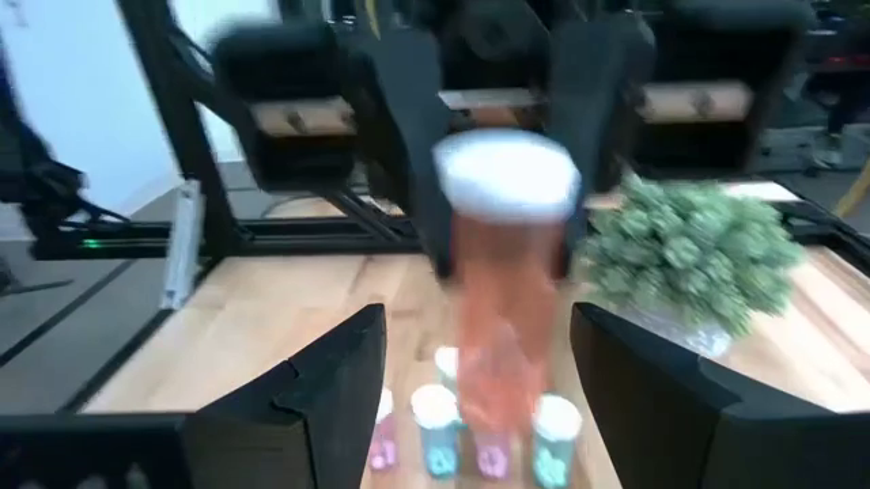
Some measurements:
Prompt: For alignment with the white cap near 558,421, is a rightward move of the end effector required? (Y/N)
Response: Y.

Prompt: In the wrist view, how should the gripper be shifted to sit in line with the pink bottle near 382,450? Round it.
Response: Correction is 5 centimetres to the left and 18 centimetres down.

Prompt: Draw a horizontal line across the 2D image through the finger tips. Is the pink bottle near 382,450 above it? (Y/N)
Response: N.

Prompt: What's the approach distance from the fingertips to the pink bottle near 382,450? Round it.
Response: That'd be 13 centimetres.

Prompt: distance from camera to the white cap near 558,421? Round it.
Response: 25 centimetres from the camera.

